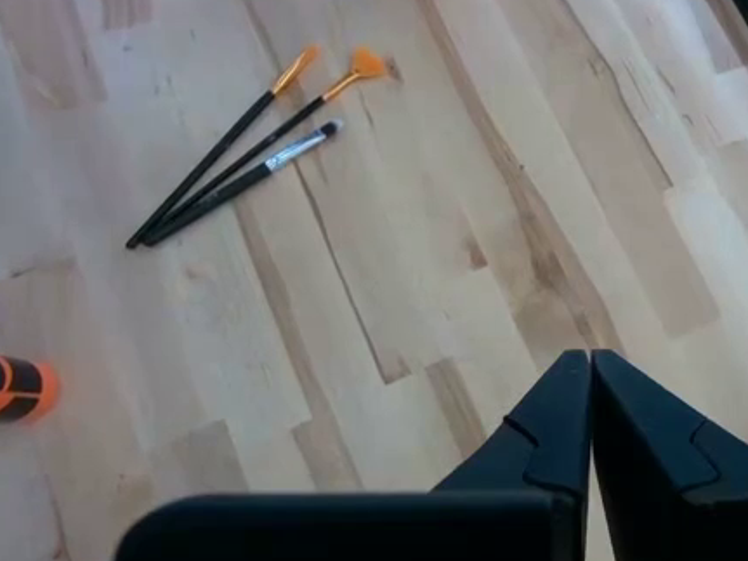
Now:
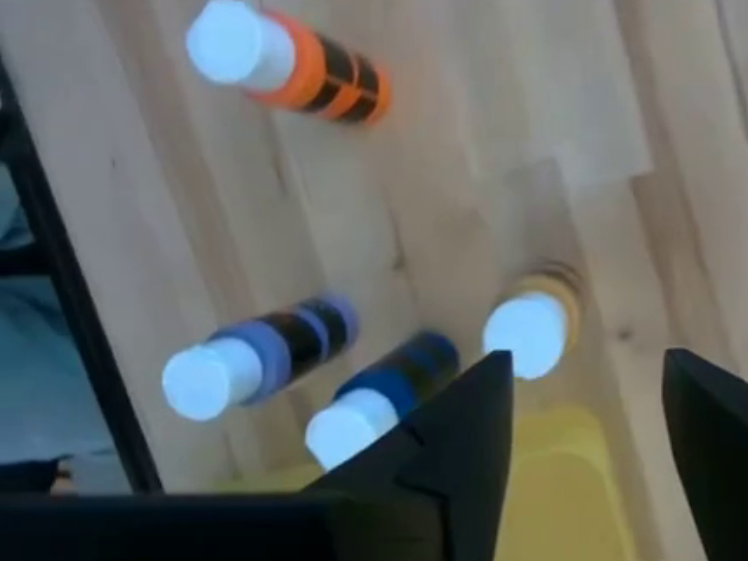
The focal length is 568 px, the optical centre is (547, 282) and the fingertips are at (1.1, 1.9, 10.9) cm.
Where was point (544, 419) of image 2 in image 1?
out of view
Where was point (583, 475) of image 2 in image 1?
out of view
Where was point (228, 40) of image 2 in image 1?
out of view
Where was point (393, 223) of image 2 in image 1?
[55, 511]
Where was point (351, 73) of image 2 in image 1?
[3, 379]
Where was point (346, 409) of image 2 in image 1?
out of view
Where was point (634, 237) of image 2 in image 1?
[298, 478]
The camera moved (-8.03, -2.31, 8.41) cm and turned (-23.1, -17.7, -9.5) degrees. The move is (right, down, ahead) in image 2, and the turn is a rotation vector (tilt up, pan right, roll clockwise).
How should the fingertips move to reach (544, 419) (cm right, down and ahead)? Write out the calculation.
Match in image 1: out of view, so can't triangulate
Depth by eye ≈ 29.0 cm
Right of the camera = (x − centre x) × depth ÷ focal length = (544 − 547) × 29.0 ÷ 568 = -0.2 cm
Down from the camera = (y − centre y) × depth ÷ focal length = (419 − 282) × 29.0 ÷ 568 = 7.0 cm
From the fingertips = (right, down, depth) − fingertips = (-0.2, 7.0, 29.0) − (1.1, 1.9, 10.9) = (-1.3, 5.1, 18.1) cm
Would the fingertips close on that exact spot? no
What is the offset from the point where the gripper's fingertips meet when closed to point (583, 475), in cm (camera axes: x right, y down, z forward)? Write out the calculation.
Match in image 1: out of view, so can't triangulate
Depth by eye ≈ 22.7 cm
Right of the camera = (x − centre x) × depth ÷ focal length = (583 − 547) × 22.7 ÷ 568 = 1.4 cm
Down from the camera = (y − centre y) × depth ÷ focal length = (475 − 282) × 22.7 ÷ 568 = 7.7 cm
From the fingertips = (right, down, depth) − fingertips = (1.4, 7.7, 22.7) − (1.1, 1.9, 10.9) = (0.3, 5.8, 11.8) cm
Would the fingertips close on that exact spot? no
